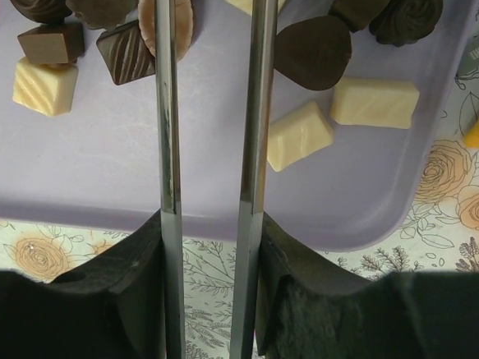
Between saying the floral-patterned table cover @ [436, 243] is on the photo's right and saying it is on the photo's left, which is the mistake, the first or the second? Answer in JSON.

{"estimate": "the second"}

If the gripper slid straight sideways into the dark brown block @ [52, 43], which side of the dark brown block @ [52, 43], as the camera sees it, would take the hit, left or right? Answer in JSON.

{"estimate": "right"}

